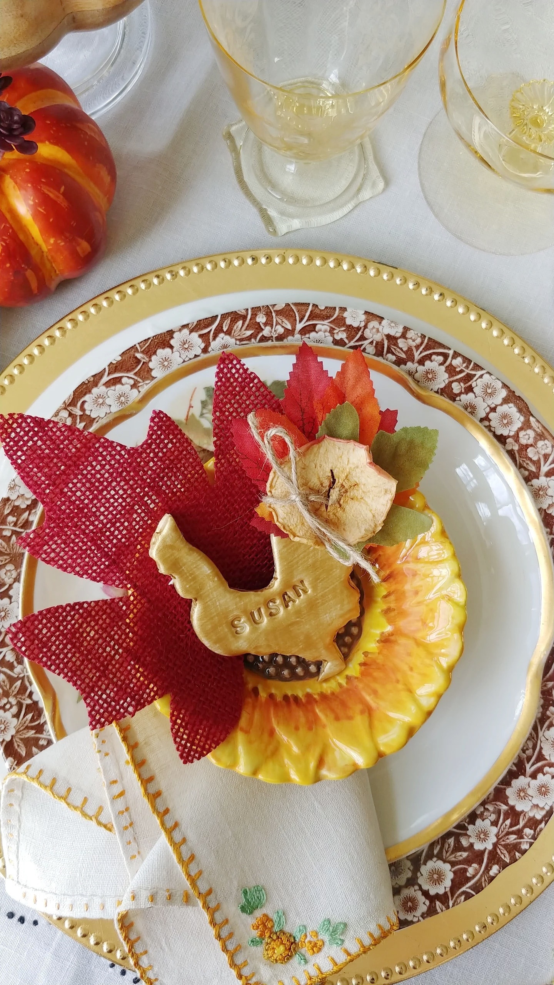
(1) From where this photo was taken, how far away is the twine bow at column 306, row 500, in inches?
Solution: 13
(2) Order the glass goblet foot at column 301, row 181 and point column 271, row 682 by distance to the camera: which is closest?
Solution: point column 271, row 682
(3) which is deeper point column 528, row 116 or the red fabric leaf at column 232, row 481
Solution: point column 528, row 116
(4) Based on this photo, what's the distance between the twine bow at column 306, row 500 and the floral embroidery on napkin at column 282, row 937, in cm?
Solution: 20
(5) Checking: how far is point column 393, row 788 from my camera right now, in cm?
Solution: 46
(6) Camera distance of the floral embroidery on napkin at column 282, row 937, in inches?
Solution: 16
